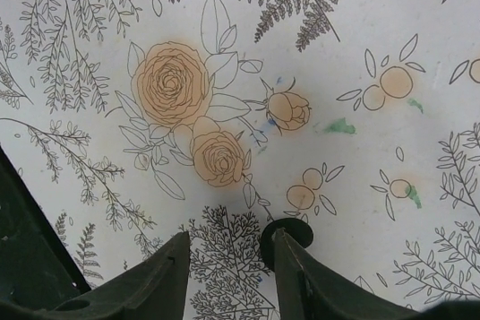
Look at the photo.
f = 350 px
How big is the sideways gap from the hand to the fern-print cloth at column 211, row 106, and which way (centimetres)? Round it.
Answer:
left 1 cm
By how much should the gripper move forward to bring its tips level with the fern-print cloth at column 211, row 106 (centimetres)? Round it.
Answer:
6 cm
